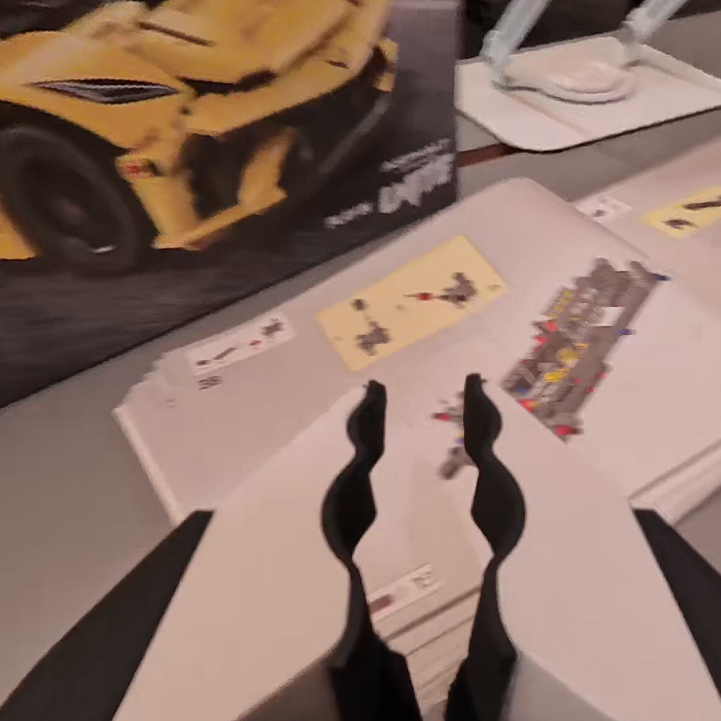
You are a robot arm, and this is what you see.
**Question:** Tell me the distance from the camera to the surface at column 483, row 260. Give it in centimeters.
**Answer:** Measured from the camera, the surface at column 483, row 260 is 31.1 cm away.

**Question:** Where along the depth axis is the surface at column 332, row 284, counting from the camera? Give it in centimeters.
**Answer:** The scene depth at the surface at column 332, row 284 is 32.3 cm.

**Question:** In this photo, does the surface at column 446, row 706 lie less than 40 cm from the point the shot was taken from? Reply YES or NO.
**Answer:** YES

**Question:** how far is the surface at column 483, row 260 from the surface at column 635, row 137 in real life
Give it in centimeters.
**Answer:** The surface at column 635, row 137 and the surface at column 483, row 260 are 23.6 cm apart.

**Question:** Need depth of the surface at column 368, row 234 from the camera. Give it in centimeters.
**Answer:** The scene depth at the surface at column 368, row 234 is 36.8 cm.

